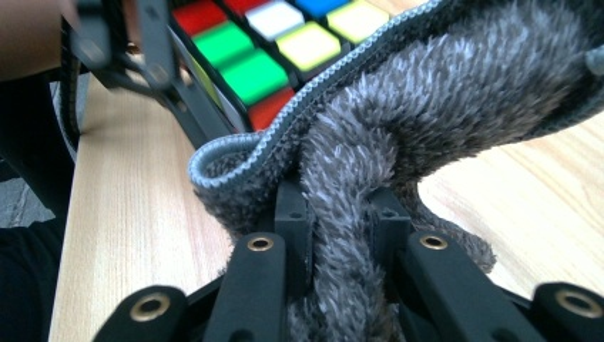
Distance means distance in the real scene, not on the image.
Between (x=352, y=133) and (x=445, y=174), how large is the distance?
0.18 meters

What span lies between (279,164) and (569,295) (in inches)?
2.70

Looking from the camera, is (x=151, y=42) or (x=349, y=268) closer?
(x=349, y=268)

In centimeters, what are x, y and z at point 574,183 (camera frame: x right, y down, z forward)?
(19.8, 0.8, 22.2)

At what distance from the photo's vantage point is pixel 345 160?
3.27 inches

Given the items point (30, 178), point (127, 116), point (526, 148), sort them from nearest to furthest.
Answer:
1. point (526, 148)
2. point (127, 116)
3. point (30, 178)

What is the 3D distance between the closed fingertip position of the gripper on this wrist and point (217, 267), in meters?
0.11

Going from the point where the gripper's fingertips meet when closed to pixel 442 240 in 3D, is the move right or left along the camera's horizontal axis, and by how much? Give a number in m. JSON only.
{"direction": "right", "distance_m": 0.024}

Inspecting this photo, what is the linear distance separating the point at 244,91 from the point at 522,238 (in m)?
0.20

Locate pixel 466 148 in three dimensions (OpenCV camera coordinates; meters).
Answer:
(0.049, -0.007, 0.092)

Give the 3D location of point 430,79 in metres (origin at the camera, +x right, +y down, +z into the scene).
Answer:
(0.034, -0.024, 0.080)

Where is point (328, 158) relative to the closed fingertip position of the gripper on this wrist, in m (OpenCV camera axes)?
(-0.002, -0.012, -0.028)

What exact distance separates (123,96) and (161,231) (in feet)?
0.60

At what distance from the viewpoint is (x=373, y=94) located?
3.26 inches

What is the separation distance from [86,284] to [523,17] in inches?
9.64

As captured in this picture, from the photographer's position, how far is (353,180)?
82 millimetres

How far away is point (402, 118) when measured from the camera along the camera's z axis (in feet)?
0.27

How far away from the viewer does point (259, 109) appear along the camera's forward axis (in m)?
0.09

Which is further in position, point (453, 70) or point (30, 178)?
point (30, 178)

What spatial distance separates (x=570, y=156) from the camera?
0.783 ft

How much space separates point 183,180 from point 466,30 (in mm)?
215

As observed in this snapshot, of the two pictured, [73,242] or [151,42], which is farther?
[73,242]

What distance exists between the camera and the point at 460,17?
0.08 m

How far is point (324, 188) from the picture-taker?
0.08m

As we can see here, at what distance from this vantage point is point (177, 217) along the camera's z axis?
21.9 centimetres

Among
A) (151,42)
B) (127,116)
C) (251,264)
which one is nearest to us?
(251,264)

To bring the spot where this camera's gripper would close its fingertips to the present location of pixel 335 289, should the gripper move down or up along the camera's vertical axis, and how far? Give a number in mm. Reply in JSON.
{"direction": "down", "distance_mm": 20}
